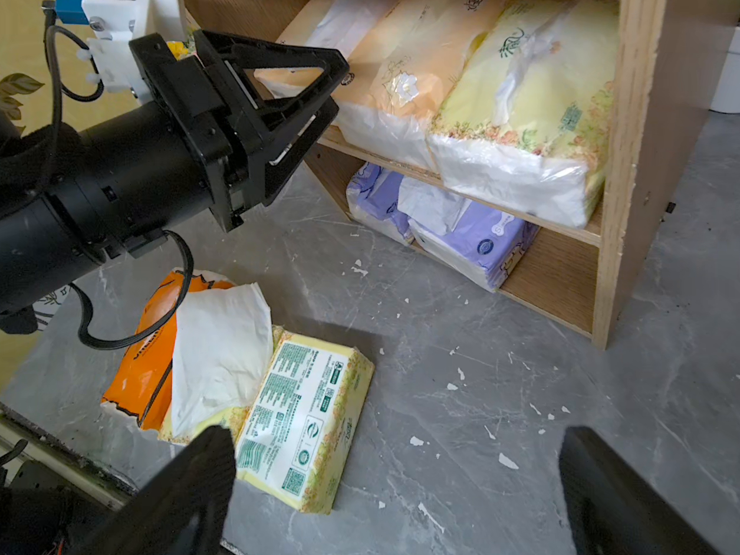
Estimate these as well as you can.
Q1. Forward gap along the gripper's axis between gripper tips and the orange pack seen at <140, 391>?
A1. 21.6 cm.

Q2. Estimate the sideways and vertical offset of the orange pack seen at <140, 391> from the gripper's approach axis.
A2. 25.0 cm to the left and 22.9 cm down.

